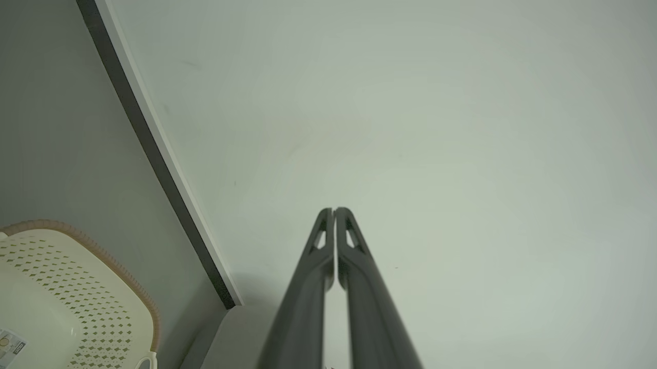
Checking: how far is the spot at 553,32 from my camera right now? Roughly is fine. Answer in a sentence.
The camera sees the spot at 553,32 at a depth of 414 millimetres.
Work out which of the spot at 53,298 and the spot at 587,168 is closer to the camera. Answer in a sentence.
Checking the spot at 53,298 against the spot at 587,168, the one with less depth is the spot at 53,298.
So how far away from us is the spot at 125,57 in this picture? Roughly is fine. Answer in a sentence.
The distance from the camera to the spot at 125,57 comes out to 492 millimetres.
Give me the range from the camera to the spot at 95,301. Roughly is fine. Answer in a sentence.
Along the camera's viewing axis, the spot at 95,301 is 376 millimetres out.
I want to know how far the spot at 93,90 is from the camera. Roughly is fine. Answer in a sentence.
Seen from the camera, the spot at 93,90 lies at a depth of 460 millimetres.
